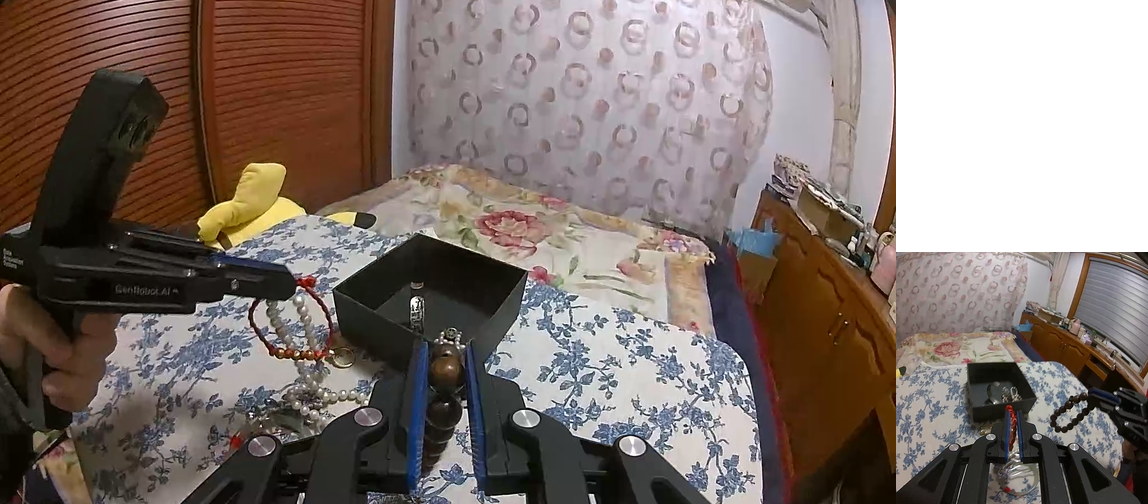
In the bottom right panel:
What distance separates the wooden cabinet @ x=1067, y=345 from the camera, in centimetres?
Approximately 143.8 centimetres.
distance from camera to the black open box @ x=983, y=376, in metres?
Around 0.296 metres.
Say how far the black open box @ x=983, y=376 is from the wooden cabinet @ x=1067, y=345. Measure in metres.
About 1.407 metres apart.
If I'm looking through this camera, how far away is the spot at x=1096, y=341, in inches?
57.1 inches, roughly.
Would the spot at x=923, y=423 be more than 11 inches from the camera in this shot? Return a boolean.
False
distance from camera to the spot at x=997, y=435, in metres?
0.083 metres.
